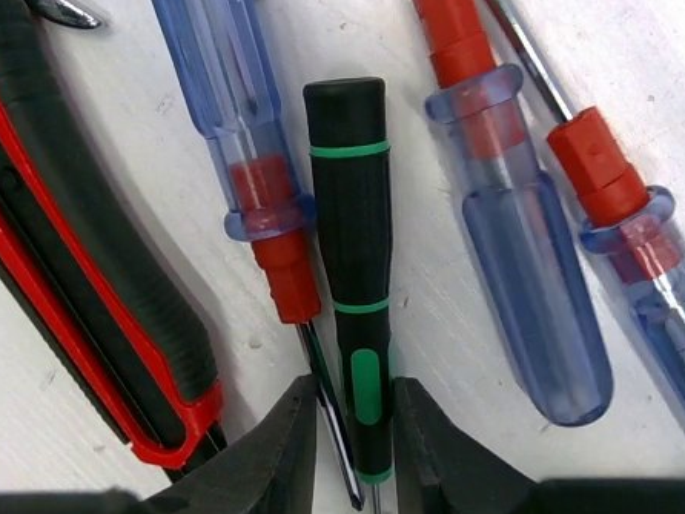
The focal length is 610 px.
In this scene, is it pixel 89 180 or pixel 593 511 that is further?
pixel 89 180

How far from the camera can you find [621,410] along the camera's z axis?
147mm

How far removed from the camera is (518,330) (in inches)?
5.14

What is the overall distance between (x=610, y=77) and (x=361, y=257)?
6.6 cm

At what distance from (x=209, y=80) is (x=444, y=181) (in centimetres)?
5.5

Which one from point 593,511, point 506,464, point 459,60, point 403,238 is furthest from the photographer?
point 403,238

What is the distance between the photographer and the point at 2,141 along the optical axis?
12.2cm

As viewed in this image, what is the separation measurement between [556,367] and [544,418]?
0.98 inches

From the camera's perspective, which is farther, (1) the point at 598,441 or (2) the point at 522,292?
(1) the point at 598,441

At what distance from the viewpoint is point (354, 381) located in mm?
132

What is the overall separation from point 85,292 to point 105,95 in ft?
0.14

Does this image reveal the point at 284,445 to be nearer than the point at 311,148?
Yes

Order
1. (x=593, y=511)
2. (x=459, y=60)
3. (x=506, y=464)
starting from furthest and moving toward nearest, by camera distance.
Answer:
(x=459, y=60), (x=506, y=464), (x=593, y=511)

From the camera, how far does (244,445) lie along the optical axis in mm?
98

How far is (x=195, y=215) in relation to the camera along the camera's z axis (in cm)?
14.3

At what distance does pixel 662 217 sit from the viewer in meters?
0.12

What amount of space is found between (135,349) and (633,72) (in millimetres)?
123

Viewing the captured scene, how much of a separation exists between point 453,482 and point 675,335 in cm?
8.0

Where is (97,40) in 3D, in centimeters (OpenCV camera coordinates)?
(-5.3, -4.7, 13.5)

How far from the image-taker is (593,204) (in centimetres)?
12.5

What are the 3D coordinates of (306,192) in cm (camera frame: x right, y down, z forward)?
(-0.8, -1.4, 13.7)

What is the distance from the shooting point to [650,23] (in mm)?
127

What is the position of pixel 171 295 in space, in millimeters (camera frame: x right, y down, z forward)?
(-38, 9, 134)
